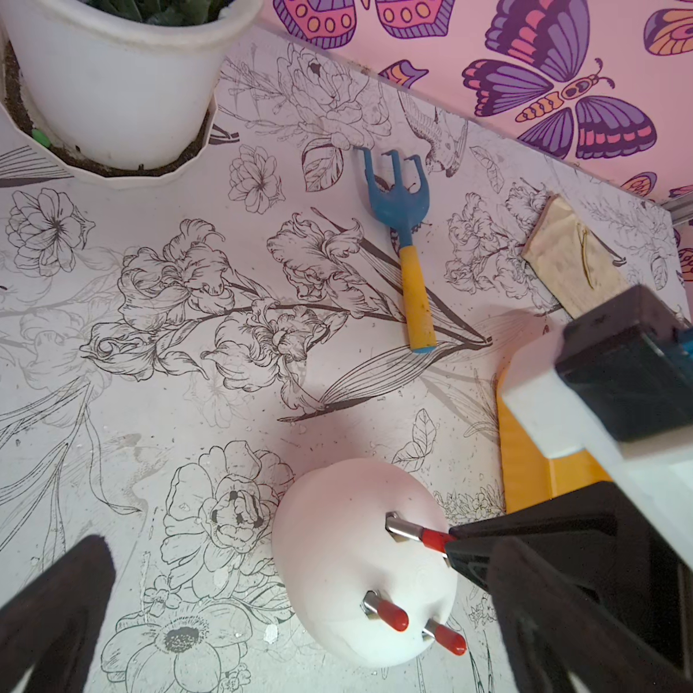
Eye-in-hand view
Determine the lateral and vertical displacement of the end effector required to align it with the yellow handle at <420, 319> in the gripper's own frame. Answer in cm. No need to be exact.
To center the yellow handle at <420, 319> on the tool axis, the gripper moves 12 cm to the right and 7 cm down.

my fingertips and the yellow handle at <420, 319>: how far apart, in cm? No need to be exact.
Measured from the fingertips, the yellow handle at <420, 319> is 32 cm away.

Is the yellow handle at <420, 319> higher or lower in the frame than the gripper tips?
In the frame, the yellow handle at <420, 319> appears higher than the gripper tips.

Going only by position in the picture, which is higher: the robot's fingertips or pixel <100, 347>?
In the picture, pixel <100, 347> appears higher than the robot's fingertips.

